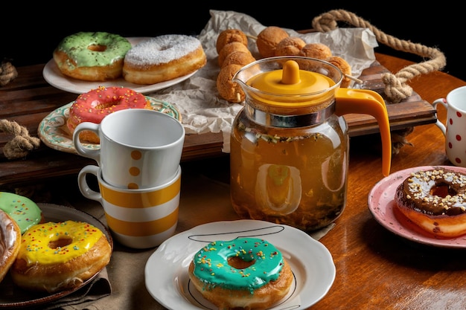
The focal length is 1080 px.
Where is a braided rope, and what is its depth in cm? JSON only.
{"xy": [403, 75], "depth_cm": 146.7}
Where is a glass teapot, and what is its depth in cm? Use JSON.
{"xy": [297, 141], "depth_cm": 121.1}
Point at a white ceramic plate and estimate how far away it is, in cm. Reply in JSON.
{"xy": [87, 86], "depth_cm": 149.4}
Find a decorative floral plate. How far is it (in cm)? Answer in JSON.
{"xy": [64, 137], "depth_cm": 133.1}
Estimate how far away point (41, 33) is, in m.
1.804
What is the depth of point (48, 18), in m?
1.802
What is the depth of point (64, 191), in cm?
135.2
